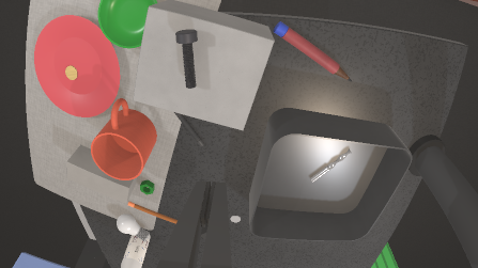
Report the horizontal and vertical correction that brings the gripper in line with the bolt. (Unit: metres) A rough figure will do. Left 0.04m, then up 0.04m
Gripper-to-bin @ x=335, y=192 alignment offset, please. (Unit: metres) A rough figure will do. Right 0.19m, then down 0.28m
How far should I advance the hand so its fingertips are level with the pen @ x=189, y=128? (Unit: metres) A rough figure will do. 0.28m
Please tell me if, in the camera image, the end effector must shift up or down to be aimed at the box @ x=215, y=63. Up
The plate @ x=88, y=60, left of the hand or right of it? Left
